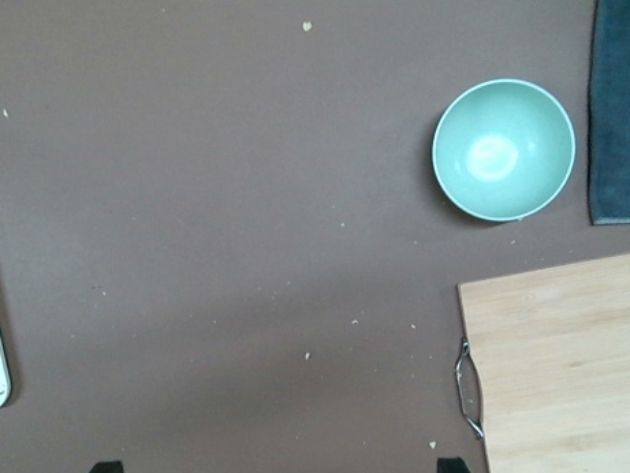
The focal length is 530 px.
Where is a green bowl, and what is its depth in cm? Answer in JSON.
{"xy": [503, 142], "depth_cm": 53.9}
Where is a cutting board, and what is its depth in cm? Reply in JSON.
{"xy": [595, 372], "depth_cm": 55.4}
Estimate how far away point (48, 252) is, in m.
0.614
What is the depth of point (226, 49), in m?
0.567
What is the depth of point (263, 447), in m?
0.614
